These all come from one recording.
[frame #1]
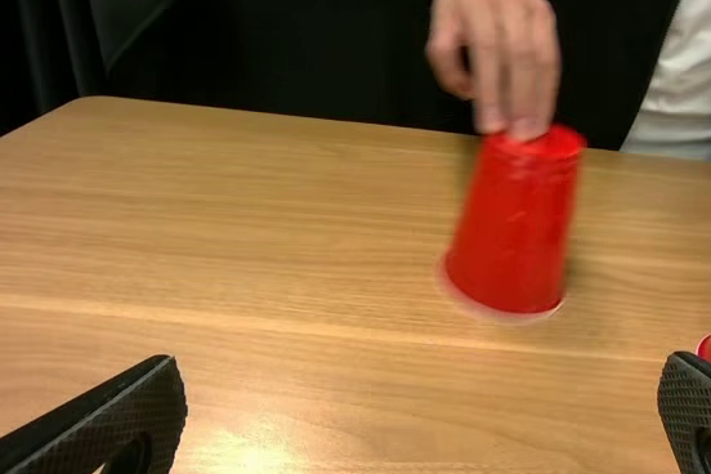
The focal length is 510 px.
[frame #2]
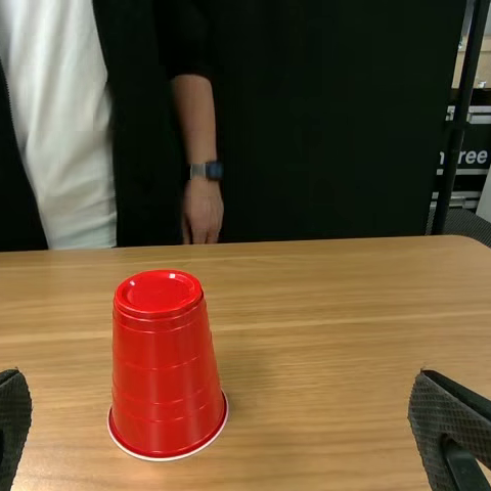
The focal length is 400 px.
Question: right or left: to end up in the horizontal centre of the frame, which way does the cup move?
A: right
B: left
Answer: A

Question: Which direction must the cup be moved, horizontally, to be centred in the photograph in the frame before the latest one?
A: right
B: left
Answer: B

